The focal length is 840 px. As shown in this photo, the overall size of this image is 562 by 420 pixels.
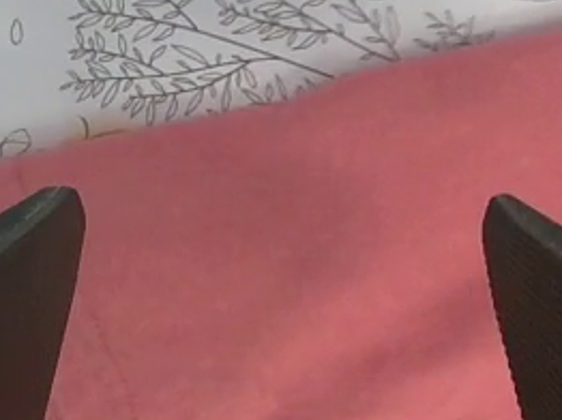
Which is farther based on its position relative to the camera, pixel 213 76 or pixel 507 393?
pixel 507 393

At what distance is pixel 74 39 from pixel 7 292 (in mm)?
103

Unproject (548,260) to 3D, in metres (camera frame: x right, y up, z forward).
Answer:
(0.036, -0.007, 0.115)

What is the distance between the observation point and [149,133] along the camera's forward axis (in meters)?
0.211

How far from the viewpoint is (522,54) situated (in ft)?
0.645

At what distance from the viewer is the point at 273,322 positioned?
23.2 centimetres

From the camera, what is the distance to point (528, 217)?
0.130 m

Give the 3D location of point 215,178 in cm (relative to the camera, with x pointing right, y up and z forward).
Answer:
(-1.6, 0.8, 21.5)

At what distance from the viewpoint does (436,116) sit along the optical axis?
20.4cm

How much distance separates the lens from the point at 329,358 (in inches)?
9.24

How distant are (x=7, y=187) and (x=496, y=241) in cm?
13.1

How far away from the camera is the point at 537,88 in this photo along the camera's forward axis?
0.655 ft

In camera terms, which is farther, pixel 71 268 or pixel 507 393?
pixel 507 393

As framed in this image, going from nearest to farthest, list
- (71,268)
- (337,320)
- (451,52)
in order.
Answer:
(71,268) → (451,52) → (337,320)

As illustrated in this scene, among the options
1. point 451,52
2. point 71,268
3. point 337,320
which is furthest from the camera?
point 337,320

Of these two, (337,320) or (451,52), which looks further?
(337,320)

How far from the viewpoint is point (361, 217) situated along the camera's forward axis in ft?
0.711

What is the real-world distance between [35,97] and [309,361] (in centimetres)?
10.1

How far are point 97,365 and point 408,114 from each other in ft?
0.366

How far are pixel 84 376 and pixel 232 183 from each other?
7.3 centimetres

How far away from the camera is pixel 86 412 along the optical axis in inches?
9.78

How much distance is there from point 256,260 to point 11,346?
0.360 ft

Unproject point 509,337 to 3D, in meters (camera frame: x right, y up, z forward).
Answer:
(0.036, -0.020, 0.136)
